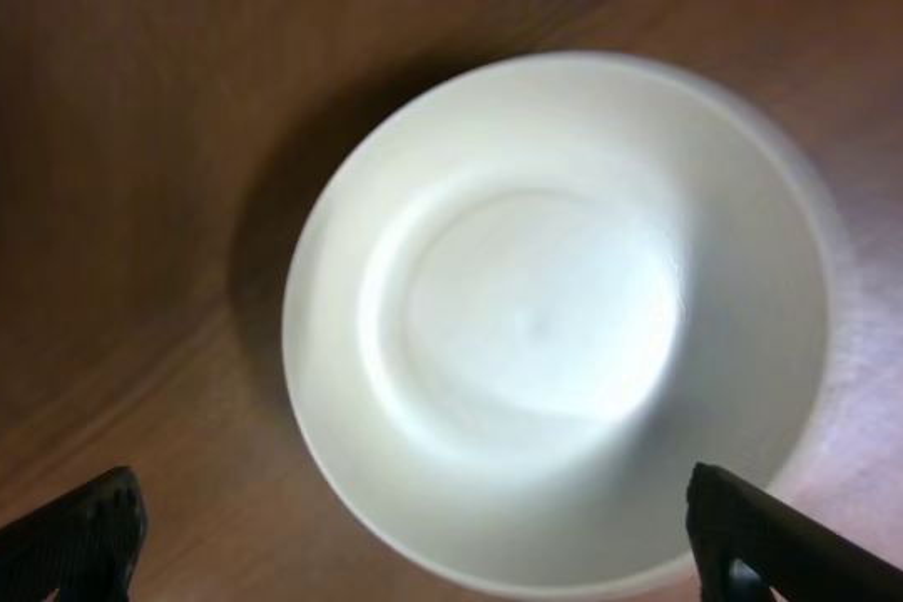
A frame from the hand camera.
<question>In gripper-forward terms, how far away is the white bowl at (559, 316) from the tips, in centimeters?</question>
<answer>Approximately 15.2 centimetres</answer>
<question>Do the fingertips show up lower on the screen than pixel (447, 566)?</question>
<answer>No</answer>
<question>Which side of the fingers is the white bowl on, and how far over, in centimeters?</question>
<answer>Right by 7.1 centimetres</answer>
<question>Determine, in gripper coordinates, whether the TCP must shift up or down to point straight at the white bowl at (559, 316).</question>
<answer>Down</answer>
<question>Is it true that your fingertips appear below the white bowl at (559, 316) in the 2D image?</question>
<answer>Yes</answer>
